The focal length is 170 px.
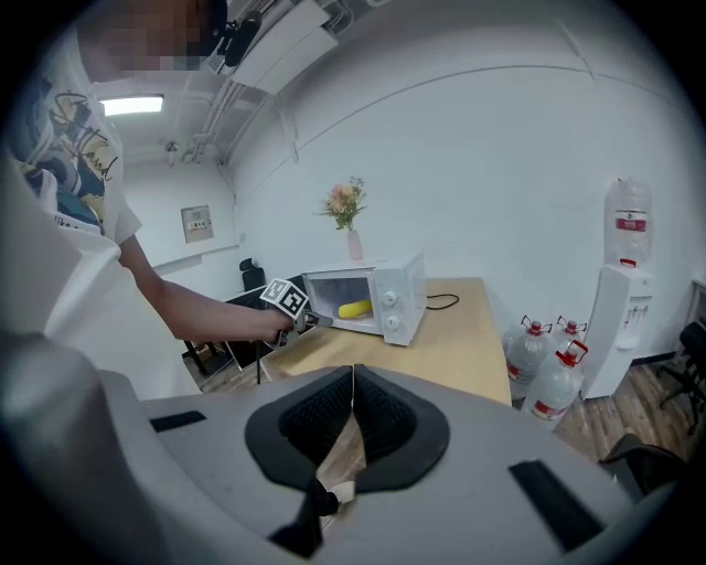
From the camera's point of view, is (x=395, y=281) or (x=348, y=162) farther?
(x=348, y=162)

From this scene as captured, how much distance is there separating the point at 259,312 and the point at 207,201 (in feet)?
8.82

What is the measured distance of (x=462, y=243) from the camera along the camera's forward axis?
0.89m

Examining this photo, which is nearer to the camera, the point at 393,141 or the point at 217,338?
the point at 217,338

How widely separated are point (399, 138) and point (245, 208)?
2144 millimetres

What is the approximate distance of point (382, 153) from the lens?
96.6 centimetres

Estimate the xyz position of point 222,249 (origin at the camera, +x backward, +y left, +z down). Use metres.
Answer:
(-2.075, 1.929, -0.512)

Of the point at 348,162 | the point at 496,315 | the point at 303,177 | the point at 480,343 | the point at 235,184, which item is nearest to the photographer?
the point at 480,343

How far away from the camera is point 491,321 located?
49.1 centimetres

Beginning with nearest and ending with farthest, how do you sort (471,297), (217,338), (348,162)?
(217,338) → (471,297) → (348,162)

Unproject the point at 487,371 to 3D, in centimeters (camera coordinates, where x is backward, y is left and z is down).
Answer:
(-31.7, -32.9, 21.3)

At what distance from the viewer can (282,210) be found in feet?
5.31

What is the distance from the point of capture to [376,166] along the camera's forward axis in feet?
3.32

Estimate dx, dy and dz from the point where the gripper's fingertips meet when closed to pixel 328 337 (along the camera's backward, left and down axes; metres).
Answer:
(-0.526, 0.090, 0.153)

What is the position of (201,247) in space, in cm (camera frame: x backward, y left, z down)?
(-182.0, 210.3, -51.2)

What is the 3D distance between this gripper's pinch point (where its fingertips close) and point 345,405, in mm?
28

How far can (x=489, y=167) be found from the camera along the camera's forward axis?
670 millimetres

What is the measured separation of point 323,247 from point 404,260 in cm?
109.6

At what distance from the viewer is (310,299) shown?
0.69 metres

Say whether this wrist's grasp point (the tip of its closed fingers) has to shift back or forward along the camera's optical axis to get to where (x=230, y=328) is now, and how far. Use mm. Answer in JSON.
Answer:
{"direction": "forward", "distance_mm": 189}

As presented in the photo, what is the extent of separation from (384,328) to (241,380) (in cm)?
165.6

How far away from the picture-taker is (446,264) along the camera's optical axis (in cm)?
97.5

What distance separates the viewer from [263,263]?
81.85 inches

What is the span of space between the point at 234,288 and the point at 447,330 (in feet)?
9.02

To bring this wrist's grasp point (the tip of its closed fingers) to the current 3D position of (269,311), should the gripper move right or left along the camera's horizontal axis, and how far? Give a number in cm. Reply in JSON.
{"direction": "left", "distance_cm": 18.8}

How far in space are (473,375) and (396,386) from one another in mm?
398
